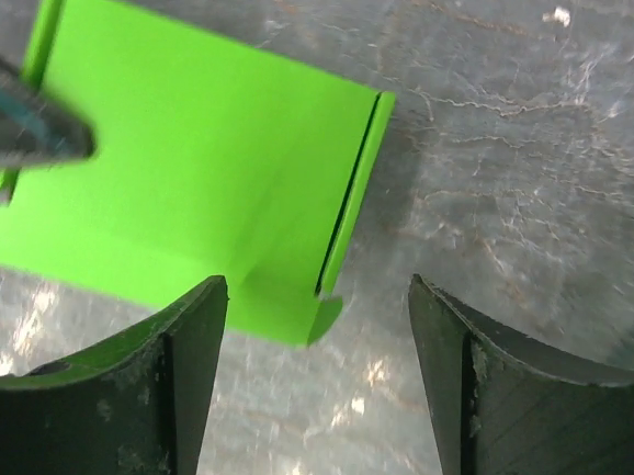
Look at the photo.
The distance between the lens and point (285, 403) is 23.0 cm.
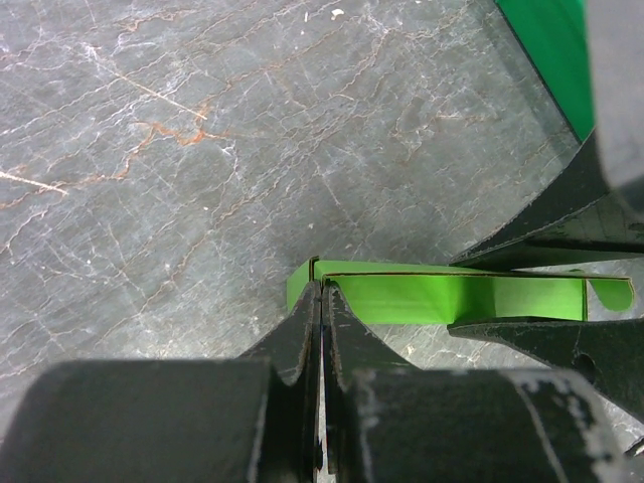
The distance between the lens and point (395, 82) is 27.3 cm.
